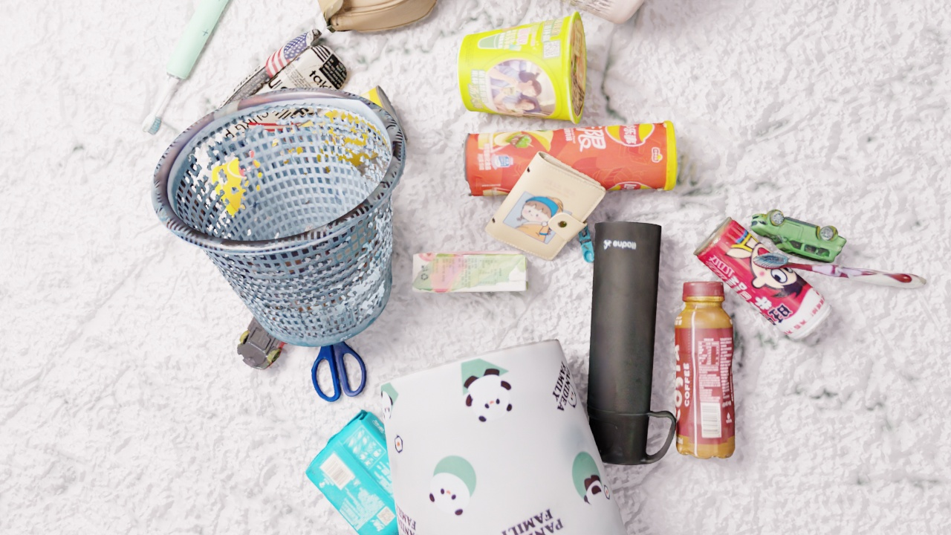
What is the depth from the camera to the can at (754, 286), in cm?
68.9
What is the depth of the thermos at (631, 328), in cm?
70.2
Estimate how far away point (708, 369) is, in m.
0.664
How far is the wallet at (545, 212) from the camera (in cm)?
70.9
